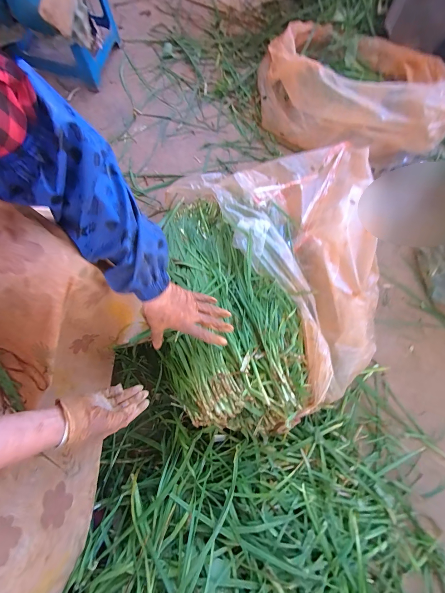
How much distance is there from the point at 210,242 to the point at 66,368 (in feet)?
1.429

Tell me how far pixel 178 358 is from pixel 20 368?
0.251m

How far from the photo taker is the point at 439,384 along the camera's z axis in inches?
26.39

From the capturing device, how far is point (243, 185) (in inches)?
26.18

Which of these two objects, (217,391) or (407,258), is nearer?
(217,391)

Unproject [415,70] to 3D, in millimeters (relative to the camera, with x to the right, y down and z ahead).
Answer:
(593, -693, 782)

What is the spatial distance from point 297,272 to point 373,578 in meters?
0.667

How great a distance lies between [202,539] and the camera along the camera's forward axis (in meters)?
0.468

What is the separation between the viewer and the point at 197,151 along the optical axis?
0.833m

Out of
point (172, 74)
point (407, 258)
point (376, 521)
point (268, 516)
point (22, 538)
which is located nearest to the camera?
point (22, 538)

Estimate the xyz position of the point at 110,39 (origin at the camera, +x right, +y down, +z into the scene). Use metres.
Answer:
(-0.381, -0.875, 0.867)

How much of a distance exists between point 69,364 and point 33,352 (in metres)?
0.184

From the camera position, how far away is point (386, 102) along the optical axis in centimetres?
70.2

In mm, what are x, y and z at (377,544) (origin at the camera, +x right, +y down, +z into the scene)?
(338, 538, 554)

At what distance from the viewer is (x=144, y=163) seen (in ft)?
2.619

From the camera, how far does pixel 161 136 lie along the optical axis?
84.0 cm

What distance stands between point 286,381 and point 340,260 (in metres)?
0.306

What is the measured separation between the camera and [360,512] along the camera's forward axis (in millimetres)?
558

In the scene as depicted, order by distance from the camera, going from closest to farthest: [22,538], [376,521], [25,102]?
[25,102]
[22,538]
[376,521]

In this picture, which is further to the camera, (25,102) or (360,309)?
(360,309)

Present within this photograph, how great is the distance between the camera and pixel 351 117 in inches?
29.22

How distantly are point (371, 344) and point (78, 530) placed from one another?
680 mm

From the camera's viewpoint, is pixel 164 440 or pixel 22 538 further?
pixel 164 440
